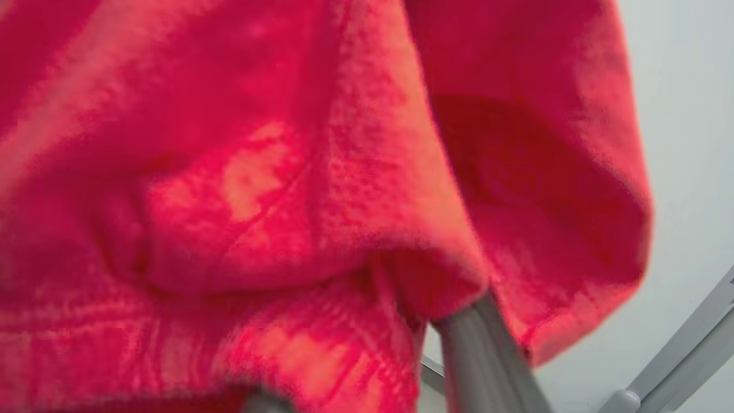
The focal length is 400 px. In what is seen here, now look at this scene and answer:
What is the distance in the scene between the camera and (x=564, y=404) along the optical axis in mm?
686

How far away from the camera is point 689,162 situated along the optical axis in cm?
51.3

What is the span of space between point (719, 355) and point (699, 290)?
0.364 ft

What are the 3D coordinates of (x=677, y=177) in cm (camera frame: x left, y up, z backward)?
(-43.1, 4.0, -52.3)

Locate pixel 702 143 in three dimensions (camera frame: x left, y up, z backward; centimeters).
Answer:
(-44.8, 8.4, -50.0)

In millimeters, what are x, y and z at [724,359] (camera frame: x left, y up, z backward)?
(-539, -232, -554)

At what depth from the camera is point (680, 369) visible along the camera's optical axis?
58.7 centimetres

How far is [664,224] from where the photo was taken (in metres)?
0.547

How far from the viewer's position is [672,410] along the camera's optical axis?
60.5cm

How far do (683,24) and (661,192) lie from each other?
0.220 m

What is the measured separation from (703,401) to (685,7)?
1.919 feet

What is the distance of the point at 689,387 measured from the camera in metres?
0.586

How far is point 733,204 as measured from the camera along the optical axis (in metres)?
0.504

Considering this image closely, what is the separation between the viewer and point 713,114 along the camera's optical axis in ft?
1.594

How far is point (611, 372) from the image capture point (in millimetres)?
635
